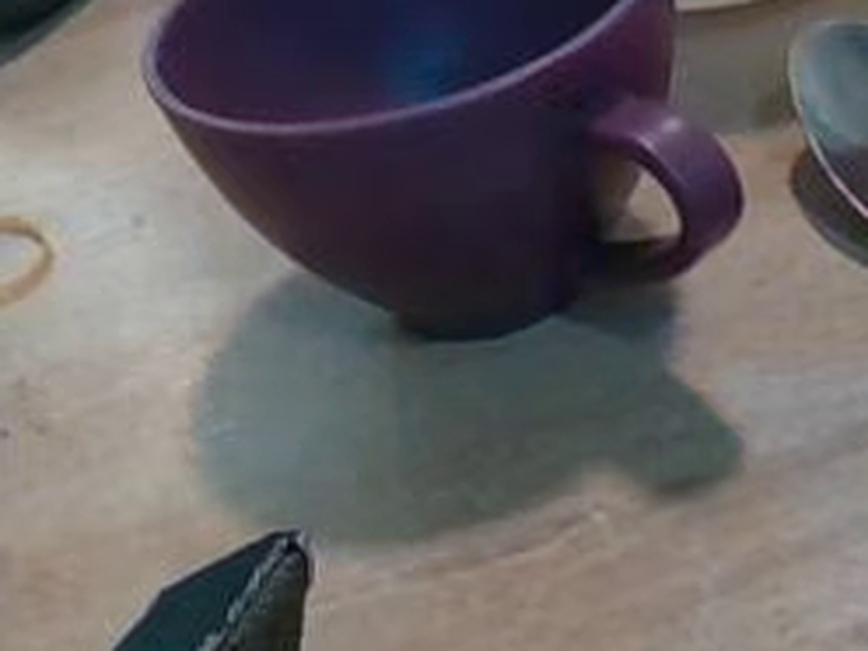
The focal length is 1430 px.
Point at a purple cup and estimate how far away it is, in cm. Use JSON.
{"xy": [404, 75], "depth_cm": 30.6}
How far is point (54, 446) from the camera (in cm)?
28.7
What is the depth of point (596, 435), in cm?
24.9
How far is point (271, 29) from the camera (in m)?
0.295
